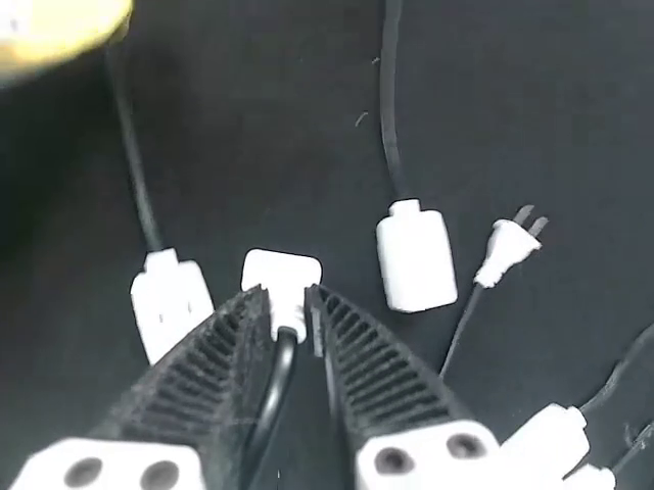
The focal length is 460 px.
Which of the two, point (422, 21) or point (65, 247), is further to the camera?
point (422, 21)

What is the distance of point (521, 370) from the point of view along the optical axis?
0.290 meters

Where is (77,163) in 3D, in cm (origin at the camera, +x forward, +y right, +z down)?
(19.9, -10.4, -3.2)

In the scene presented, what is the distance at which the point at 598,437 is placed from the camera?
31.7cm

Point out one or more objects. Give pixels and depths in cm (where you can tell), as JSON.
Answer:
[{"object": "plain white block", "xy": [418, 256], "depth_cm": 23.8}, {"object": "slotted socket", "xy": [169, 301], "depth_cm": 20.2}, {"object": "loose plug", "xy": [507, 239], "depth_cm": 26.7}, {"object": "white plug", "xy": [281, 268]}]

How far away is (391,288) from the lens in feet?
0.798

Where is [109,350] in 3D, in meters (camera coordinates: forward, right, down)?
(0.205, -0.093, 0.049)

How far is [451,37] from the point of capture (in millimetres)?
263

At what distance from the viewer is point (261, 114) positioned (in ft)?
0.738

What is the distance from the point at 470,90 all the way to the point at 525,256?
0.106 metres

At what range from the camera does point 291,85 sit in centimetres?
23.0

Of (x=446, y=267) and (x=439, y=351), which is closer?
(x=446, y=267)

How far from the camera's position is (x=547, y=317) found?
296 millimetres

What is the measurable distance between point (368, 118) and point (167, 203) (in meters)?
0.112

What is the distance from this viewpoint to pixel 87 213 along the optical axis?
0.200m

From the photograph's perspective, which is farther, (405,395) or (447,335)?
(447,335)

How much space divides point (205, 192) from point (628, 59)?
29.9cm

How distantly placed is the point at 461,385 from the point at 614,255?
0.475 feet
